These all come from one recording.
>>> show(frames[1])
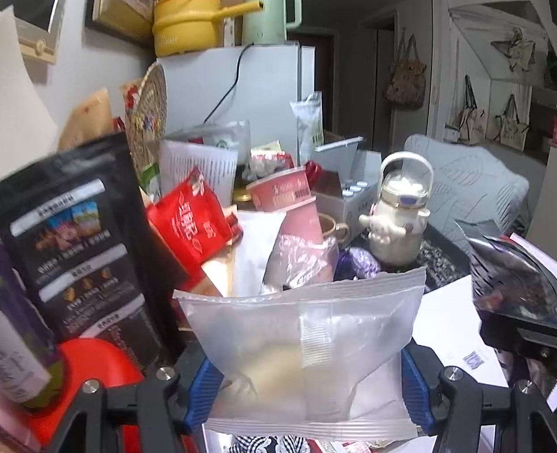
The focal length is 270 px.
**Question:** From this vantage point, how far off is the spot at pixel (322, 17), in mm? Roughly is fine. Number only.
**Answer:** 2555

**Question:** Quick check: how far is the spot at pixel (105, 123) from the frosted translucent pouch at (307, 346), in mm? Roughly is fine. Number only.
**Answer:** 218

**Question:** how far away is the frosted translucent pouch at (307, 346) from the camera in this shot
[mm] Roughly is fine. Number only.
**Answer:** 80

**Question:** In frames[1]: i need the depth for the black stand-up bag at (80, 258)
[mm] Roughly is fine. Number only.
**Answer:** 169

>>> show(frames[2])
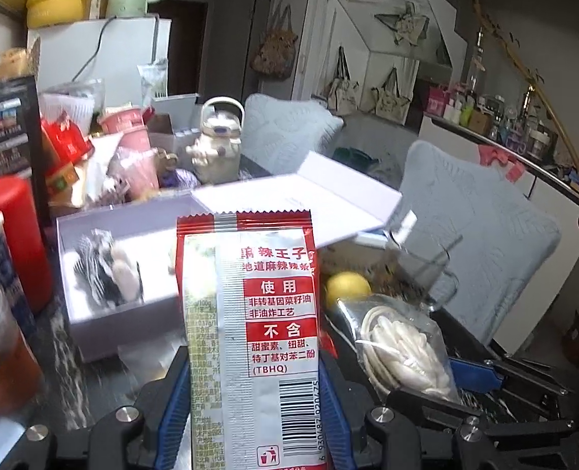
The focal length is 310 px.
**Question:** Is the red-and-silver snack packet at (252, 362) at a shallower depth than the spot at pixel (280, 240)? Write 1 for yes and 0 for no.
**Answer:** 1

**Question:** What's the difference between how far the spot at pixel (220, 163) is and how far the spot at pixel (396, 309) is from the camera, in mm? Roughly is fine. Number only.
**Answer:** 456

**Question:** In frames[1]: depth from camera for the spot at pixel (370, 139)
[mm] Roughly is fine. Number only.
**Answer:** 2939

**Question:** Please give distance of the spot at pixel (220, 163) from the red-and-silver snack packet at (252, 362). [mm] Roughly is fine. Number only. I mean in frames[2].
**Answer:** 587

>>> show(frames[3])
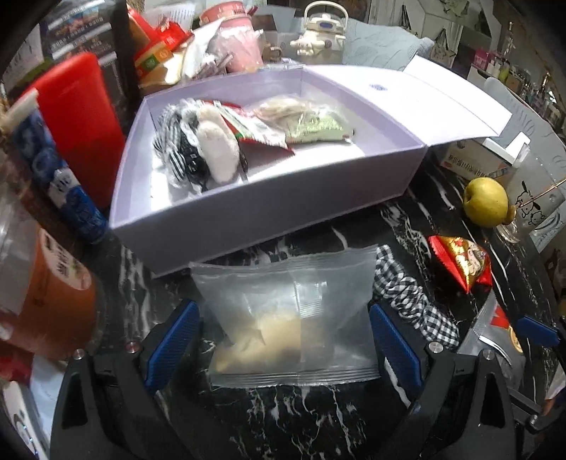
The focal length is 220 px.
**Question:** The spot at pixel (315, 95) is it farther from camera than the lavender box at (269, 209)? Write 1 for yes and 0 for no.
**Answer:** 1

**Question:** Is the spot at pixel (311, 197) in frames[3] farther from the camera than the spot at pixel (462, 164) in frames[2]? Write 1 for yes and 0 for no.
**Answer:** 0

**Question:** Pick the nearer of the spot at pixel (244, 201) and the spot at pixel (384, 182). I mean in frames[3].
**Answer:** spot at pixel (244, 201)

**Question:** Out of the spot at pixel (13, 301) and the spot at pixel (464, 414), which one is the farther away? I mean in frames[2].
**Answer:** spot at pixel (13, 301)

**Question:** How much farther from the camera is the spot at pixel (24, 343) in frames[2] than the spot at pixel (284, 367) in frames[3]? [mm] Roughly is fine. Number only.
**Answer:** 73

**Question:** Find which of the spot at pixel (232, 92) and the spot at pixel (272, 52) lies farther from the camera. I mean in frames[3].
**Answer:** spot at pixel (272, 52)

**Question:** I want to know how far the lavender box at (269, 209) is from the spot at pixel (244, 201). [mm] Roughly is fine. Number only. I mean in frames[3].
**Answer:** 19

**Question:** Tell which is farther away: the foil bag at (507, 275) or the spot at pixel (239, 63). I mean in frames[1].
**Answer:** spot at pixel (239, 63)

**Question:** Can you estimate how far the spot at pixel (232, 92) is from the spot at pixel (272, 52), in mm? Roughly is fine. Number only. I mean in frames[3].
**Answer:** 241

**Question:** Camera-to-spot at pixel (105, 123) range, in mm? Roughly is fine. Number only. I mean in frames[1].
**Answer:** 178

